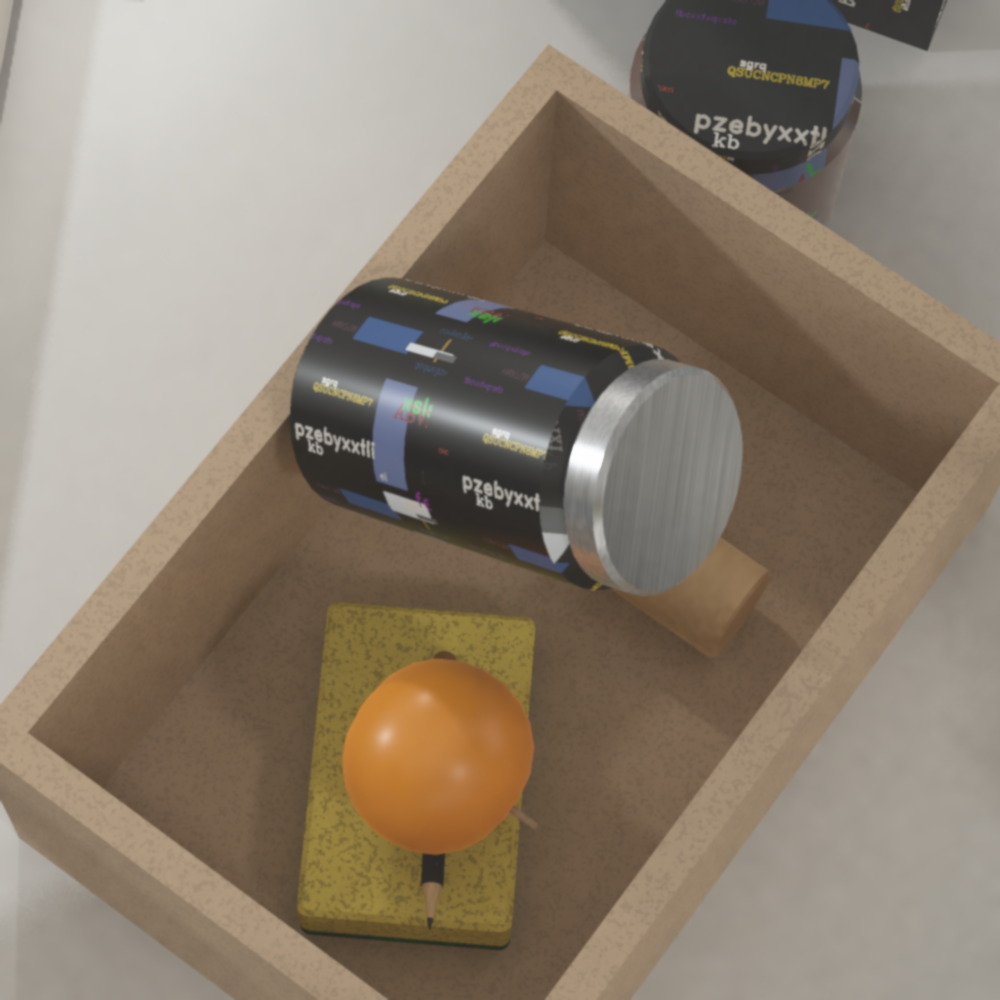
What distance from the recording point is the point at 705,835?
3.119 ft

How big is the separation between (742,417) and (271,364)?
17.1cm

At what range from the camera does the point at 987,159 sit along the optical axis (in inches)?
45.92

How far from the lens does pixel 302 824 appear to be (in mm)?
1069

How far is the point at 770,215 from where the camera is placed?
102.4 cm

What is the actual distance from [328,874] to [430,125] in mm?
297

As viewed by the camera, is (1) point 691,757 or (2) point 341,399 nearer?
(2) point 341,399

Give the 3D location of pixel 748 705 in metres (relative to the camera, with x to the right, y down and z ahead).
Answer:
(0.086, 0.071, 1.087)

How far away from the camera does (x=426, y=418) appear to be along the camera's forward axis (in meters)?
0.95

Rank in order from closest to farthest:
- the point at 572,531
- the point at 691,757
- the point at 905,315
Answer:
the point at 572,531, the point at 905,315, the point at 691,757

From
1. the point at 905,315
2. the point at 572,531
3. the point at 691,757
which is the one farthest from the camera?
the point at 691,757

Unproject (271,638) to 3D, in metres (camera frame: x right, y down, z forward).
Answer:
(-0.080, 0.048, 1.092)

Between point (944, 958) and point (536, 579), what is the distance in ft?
0.63

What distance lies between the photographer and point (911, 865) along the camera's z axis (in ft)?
3.52

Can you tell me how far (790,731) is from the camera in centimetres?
96.3

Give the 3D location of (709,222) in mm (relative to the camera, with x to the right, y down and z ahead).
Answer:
(70, -93, 1046)

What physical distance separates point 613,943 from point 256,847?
174mm

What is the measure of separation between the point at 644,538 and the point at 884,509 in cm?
20.8

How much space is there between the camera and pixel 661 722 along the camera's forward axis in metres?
1.08

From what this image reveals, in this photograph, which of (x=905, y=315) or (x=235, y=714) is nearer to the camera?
(x=905, y=315)

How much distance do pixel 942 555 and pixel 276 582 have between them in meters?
0.23

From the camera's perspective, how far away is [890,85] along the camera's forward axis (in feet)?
3.86
